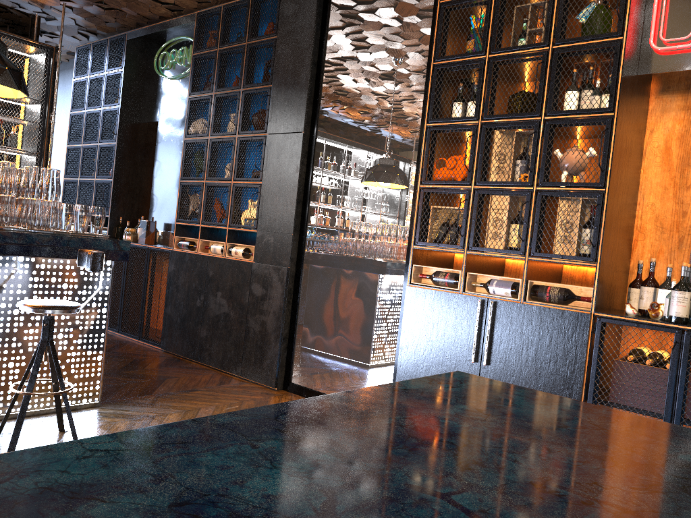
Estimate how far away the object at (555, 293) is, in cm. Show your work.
Endpoints: (526, 290), (592, 299)
True size ≈ 40.6 cm
Apparent size = √((592 - 526)² + (299 - 290)²) = 67 px
Focal length ≈ 600 px
Distance from the camera = focal length × true size / apparent size = 600 × 40.6 / 67 = 363.6 cm
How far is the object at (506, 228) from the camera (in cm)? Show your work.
Endpoints: (505, 194), (505, 249)
True size ≈ 36.7 cm
Apparent size = 249 - 194 = 55 px
Distance from the camera = focal length × true size / apparent size = 600 × 36.7 / 55 = 400.4 cm
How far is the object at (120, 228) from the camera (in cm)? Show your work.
Endpoints: (121, 217), (118, 239)
True size ≈ 26.6 cm
Apparent size = √((121 - 118)² + (239 - 217)²) = 22 px
Distance from the camera = focal length × true size / apparent size = 600 × 26.6 / 22 = 725.5 cm
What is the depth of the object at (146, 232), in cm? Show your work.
Endpoints: (146, 220), (146, 244)
True size ≈ 27.4 cm
Apparent size = 244 - 220 = 24 px
Distance from the camera = focal length × true size / apparent size = 600 × 27.4 / 24 = 685.0 cm
